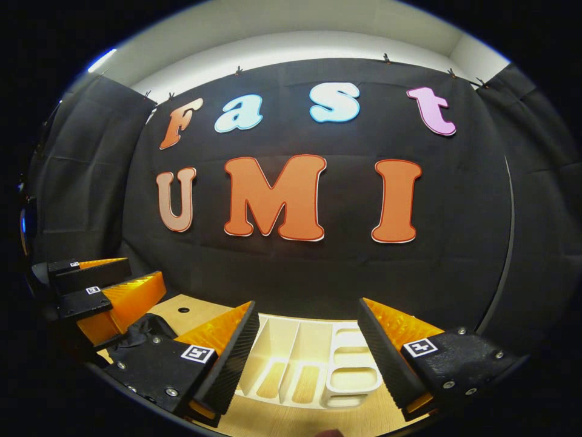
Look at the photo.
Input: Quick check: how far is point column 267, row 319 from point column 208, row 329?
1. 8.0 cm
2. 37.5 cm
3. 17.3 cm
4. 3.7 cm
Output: 2
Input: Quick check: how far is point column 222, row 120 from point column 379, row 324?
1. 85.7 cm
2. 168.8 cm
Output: 1
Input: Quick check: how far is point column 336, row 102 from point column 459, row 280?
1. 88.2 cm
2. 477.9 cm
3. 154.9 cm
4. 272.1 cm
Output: 1
